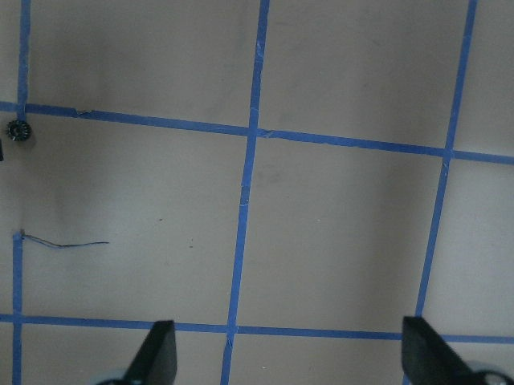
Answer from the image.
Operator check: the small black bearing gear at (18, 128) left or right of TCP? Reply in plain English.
For alignment with the small black bearing gear at (18, 128), the direction of travel is left.
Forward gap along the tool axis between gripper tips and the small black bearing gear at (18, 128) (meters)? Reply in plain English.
The axial distance from the jaws to the small black bearing gear at (18, 128) is 0.247m.
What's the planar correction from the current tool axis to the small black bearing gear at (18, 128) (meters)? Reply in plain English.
Aligning the claw with the small black bearing gear at (18, 128) in the gripper's frame takes 0.267m left and 0.099m up.
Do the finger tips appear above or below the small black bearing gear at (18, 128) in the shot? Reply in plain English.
The finger tips appear below the small black bearing gear at (18, 128) in the shot.
